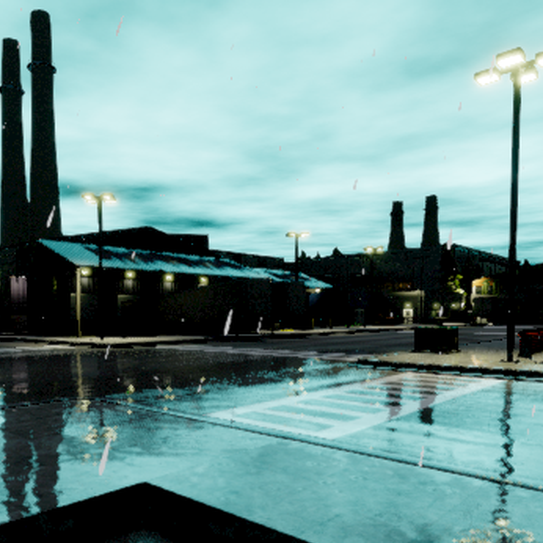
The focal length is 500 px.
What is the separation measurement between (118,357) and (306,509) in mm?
19858

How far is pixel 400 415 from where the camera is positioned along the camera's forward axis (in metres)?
10.1

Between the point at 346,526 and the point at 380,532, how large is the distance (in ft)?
0.86

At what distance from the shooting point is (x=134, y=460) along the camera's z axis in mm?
5507

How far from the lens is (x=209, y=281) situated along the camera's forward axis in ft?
183

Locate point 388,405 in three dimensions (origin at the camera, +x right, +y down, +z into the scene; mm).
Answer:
(2458, 2961, 11118)

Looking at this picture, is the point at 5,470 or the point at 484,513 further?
the point at 5,470

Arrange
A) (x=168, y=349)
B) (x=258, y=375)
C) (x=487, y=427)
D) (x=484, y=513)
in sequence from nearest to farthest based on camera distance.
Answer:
(x=484, y=513) < (x=487, y=427) < (x=258, y=375) < (x=168, y=349)

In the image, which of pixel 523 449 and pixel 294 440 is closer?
pixel 294 440

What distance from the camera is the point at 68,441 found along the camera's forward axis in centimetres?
623

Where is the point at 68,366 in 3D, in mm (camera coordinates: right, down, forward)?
(-7879, 3691, 18185)

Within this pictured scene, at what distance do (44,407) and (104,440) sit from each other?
296 cm

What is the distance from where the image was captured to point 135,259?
43.3 metres

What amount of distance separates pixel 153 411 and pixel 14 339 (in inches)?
1255

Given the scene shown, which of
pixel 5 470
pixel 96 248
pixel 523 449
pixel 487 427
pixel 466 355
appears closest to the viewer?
pixel 5 470

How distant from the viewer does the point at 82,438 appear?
6420 millimetres

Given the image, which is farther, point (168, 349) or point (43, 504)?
point (168, 349)

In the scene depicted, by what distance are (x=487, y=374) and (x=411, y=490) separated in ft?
42.0

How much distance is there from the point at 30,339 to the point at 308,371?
2485 centimetres

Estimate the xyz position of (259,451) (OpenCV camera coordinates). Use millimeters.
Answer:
(-154, 2279, 6140)

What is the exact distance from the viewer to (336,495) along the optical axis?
4705 mm

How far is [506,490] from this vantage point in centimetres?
509

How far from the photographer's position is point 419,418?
32.3 feet
